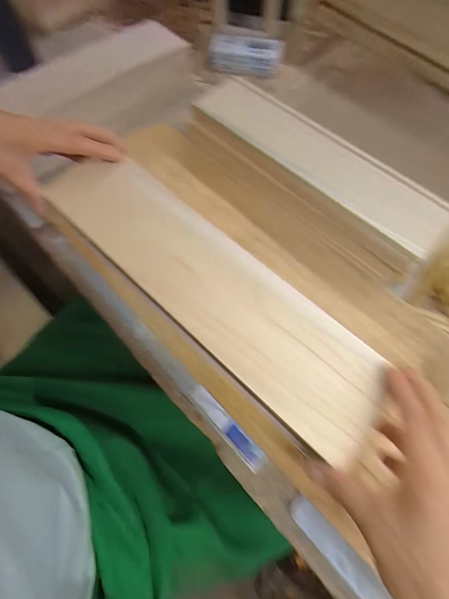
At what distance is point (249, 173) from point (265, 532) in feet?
1.57

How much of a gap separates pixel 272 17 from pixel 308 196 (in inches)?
17.03

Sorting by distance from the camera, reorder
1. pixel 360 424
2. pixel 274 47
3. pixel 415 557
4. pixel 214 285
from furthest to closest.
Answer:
1. pixel 274 47
2. pixel 214 285
3. pixel 360 424
4. pixel 415 557

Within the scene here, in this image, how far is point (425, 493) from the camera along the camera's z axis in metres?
0.17

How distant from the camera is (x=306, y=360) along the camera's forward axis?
0.25 metres

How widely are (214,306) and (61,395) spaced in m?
0.27

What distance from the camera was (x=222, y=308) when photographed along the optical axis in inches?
10.55

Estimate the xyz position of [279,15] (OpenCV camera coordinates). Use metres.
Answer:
(0.104, -0.537, 0.558)

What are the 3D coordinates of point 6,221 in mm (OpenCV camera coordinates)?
(-864, -309, 1170)

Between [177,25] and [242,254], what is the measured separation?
0.66 meters

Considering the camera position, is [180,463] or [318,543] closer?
[318,543]

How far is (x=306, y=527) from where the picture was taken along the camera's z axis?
0.977 feet

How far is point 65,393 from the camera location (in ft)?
1.28

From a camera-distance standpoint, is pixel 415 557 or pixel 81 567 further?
pixel 81 567

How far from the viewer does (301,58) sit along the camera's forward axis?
0.62 m

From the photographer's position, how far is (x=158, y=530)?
32.5 centimetres

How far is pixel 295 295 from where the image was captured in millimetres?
273

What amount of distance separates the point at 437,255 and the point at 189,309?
0.34 m

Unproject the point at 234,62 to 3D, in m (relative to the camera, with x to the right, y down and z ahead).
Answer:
(0.019, -0.459, 0.573)

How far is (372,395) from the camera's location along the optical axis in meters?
0.24

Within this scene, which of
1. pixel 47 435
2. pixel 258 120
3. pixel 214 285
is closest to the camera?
pixel 214 285

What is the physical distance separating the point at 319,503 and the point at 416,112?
0.68 metres
